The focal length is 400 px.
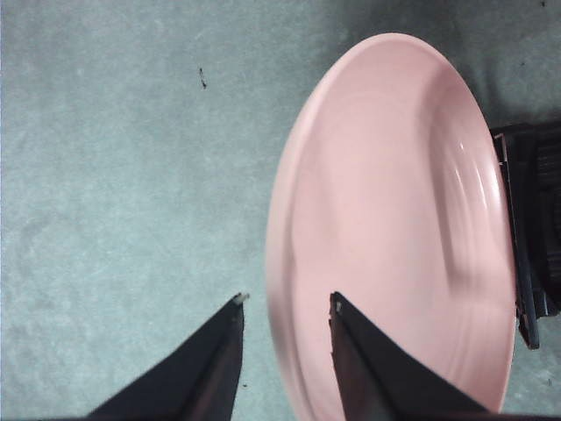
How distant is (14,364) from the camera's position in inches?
16.02

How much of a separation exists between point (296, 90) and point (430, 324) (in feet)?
0.603

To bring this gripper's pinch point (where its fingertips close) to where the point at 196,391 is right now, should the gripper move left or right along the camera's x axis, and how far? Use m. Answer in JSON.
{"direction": "left", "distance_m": 0.019}

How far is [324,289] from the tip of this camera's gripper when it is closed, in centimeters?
4.2

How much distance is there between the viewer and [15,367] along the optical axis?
0.407 m

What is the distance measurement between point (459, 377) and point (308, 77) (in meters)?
0.219

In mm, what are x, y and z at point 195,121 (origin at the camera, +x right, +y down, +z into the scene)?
(-74, -73, 323)

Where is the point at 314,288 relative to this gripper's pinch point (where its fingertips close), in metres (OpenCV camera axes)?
(0.010, 0.001, 0.035)

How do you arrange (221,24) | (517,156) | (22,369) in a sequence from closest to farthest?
(517,156) < (221,24) < (22,369)

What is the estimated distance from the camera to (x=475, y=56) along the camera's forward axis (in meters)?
0.258

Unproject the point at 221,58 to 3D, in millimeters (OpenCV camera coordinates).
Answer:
(-51, -119, 311)

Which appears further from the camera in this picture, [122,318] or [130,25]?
[122,318]

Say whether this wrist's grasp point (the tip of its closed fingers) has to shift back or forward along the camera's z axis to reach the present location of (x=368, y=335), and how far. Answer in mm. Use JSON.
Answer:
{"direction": "back", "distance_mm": 29}

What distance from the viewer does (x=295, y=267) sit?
149mm

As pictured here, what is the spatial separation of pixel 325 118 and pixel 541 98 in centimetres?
17.2

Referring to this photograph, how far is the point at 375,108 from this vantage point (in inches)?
7.42

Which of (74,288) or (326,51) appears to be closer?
(326,51)

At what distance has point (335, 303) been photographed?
113 millimetres

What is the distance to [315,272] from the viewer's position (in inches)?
6.28

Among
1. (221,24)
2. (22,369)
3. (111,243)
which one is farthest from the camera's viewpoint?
(22,369)

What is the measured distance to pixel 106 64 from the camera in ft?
1.124

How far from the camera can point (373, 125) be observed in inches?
7.48

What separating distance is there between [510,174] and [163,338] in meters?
0.297

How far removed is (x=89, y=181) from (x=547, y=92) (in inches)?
14.14

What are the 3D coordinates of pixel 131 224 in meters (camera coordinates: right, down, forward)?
(-0.136, 0.011, 0.350)

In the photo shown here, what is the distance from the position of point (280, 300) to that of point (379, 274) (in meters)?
0.075

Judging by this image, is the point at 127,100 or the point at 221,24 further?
the point at 127,100
